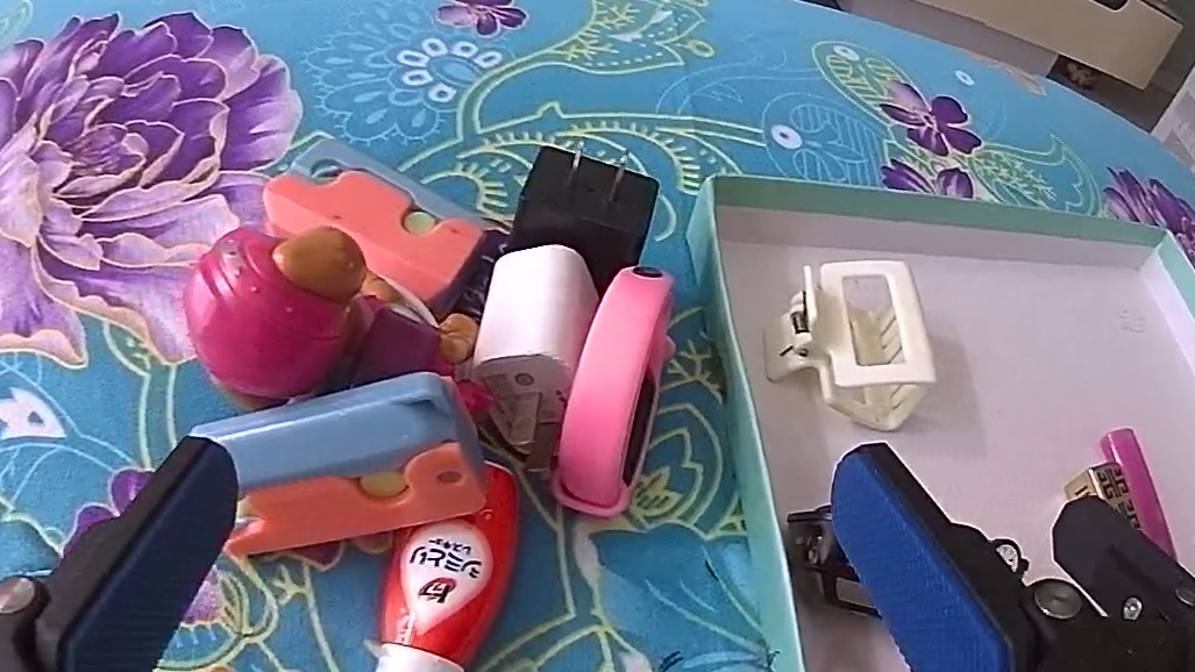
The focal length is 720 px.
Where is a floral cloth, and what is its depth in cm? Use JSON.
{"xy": [1, 172], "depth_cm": 22.7}
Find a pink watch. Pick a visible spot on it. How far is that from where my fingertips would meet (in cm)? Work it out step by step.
Where the fingertips would meet: at (527, 420), depth ≈ 13.1 cm
Pink watch: at (609, 413), depth ≈ 16.5 cm
Forward = object depth - fingertip depth = 16.5 - 13.1 = 3.4 cm
Right of the fingertips ≈ 1.9 cm
Down from the fingertips ≈ 0.8 cm
Straight-line distance = √(forward² + right² + down²) = √(3.4² + 1.9² + 0.8²) = 4.0 cm
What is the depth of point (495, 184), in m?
0.265
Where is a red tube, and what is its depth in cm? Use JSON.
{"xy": [447, 576], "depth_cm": 15.0}
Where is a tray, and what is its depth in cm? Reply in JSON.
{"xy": [1068, 329], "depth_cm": 25.1}
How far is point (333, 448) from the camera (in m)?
0.139
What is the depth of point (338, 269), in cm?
14.8
